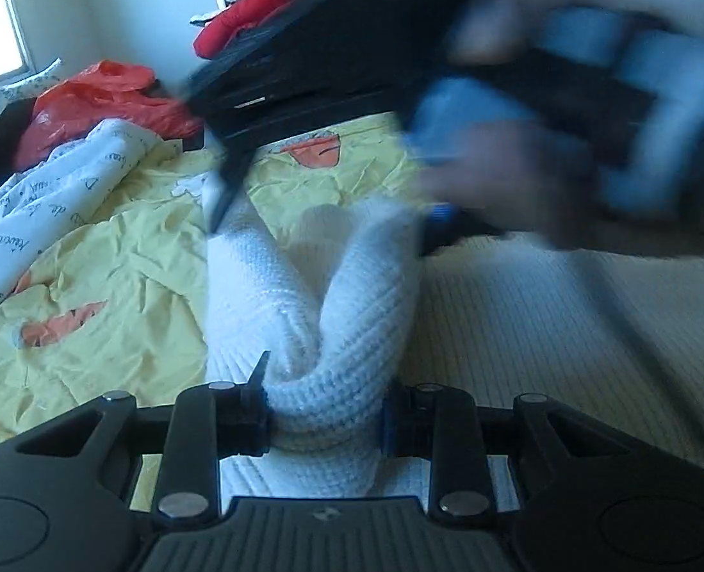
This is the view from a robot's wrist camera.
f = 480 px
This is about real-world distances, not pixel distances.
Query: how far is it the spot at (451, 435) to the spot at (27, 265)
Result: 19.5 inches.
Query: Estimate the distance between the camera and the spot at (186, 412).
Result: 3.4 inches.
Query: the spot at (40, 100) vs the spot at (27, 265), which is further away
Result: The spot at (40, 100).
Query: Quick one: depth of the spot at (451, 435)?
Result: 3.2 inches.
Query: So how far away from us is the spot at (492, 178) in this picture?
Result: 5.2 inches.
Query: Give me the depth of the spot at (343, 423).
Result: 4.5 inches.
